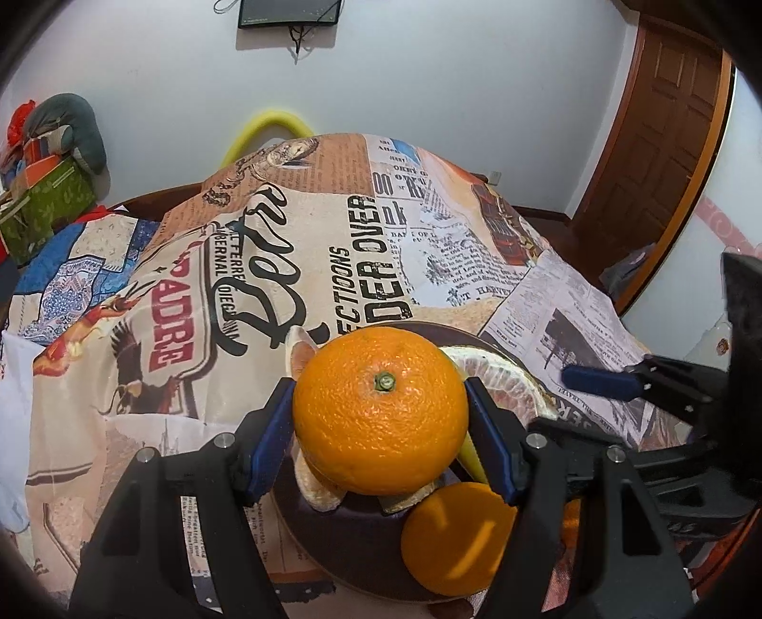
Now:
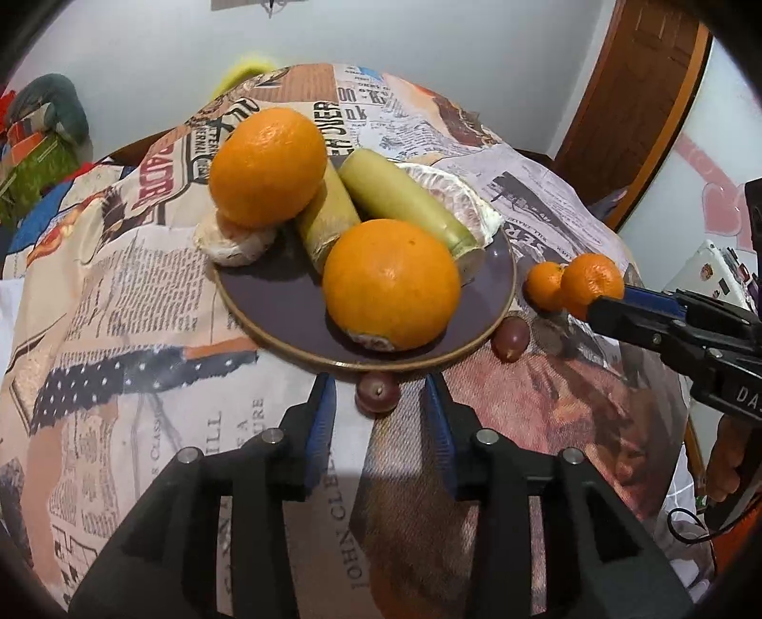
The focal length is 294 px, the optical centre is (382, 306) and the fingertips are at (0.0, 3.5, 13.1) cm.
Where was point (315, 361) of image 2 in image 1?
[393, 600]
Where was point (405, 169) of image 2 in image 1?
[472, 364]
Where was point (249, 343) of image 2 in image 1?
[323, 574]
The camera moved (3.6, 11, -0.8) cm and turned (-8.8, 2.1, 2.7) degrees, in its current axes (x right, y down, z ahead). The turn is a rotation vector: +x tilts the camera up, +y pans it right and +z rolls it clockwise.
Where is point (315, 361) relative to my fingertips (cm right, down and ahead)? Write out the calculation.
Same point in image 1: (393, 600)
Lens distortion: too large to triangulate
Depth by eye ≈ 11.9 cm
Right of the camera = (x − centre x) × depth ÷ focal length = (315 − 382) × 11.9 ÷ 294 = -2.7 cm
Down from the camera = (y − centre y) × depth ÷ focal length = (361 − 306) × 11.9 ÷ 294 = 2.2 cm
From the fingertips = (right, down, depth) − fingertips = (-2.7, 2.2, 11.9) − (0.0, 3.5, 13.1) = (-2.7, -1.3, -1.2) cm
Would the fingertips close on that exact spot? maybe
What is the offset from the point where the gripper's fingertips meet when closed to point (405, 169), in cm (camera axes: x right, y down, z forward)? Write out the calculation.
Same point in image 1: (472, 364)
Lens distortion: too large to triangulate
Depth by eye ≈ 20.6 cm
Right of the camera ≈ 1.8 cm
Down from the camera ≈ -10.5 cm
From the fingertips = (right, down, depth) − fingertips = (1.8, -10.5, 20.6) − (0.0, 3.5, 13.1) = (1.8, -14.0, 7.5) cm
Would the fingertips close on that exact spot? no
